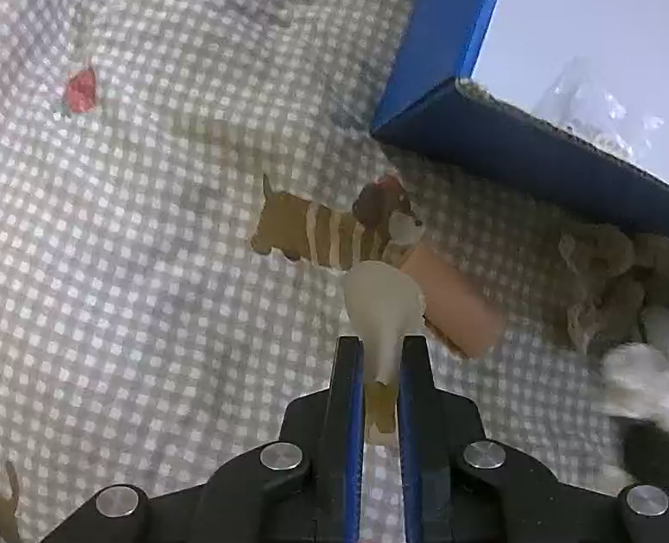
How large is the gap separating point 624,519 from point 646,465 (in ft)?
0.317

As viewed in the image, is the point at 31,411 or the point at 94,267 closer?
the point at 31,411

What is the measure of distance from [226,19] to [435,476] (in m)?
0.208

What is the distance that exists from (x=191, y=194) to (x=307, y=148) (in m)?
0.050

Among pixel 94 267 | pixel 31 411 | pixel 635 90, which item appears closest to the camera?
pixel 31 411

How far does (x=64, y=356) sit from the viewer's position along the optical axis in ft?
0.568

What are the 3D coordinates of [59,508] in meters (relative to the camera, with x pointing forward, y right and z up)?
(0.161, -0.100, -0.088)

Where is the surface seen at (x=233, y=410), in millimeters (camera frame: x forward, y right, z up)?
(185, -36, -50)

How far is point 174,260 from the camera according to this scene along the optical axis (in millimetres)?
199

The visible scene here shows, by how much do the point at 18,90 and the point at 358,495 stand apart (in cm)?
21.9

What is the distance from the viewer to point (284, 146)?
206mm

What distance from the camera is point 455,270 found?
0.211 m

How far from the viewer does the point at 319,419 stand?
0.097 meters

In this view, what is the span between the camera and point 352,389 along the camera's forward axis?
0.340 feet

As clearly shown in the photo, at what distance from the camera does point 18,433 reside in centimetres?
16.4

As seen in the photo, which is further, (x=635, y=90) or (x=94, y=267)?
(x=635, y=90)

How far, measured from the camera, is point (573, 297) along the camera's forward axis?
218 mm

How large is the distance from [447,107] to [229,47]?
121 mm

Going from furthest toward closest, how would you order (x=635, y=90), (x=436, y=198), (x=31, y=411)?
(x=635, y=90) → (x=436, y=198) → (x=31, y=411)

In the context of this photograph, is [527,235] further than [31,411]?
Yes

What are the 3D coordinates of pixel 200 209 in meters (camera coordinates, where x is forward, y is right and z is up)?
(0.204, -0.053, 0.024)

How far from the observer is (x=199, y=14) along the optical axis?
21.5cm

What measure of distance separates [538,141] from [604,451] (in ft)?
0.516
